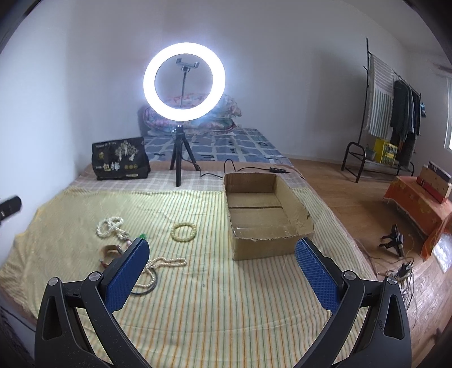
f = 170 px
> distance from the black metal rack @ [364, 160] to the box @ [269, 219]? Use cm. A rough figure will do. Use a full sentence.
In the real scene, the black metal rack @ [364, 160] and the box @ [269, 219] are separated by 167 centimetres, point to point.
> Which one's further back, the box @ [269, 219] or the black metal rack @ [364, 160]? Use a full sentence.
Between the box @ [269, 219] and the black metal rack @ [364, 160], the one lying at greater depth is the black metal rack.
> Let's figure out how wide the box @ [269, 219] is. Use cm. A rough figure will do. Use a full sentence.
The span of the box @ [269, 219] from edge to edge is 19 centimetres.
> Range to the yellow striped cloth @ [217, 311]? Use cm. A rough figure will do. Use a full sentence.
The camera is separated from the yellow striped cloth @ [217, 311] by 22 centimetres.
